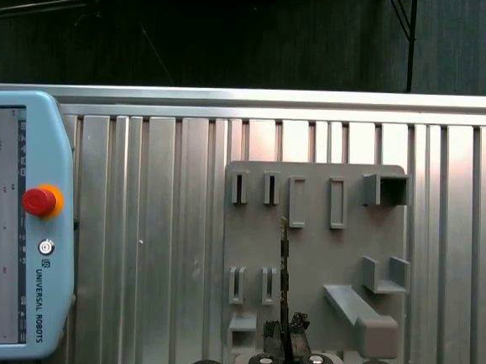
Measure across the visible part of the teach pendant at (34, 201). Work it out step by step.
True span ≈ 29.0 cm
Opposite edges: (34, 91), (34, 358)
Span in the image = 358 - 91 = 267 px
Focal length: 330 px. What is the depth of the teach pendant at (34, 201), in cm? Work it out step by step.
Depth = focal length * true span / span in the image = 330 * 29.0 / 267 = 35.8 cm
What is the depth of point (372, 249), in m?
0.385
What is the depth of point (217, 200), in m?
0.391
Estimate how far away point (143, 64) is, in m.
1.232
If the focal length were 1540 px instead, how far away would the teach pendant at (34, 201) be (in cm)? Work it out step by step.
Depth = focal length * true span / span in the image = 1540 * 29.0 / 267 = 167.3 cm
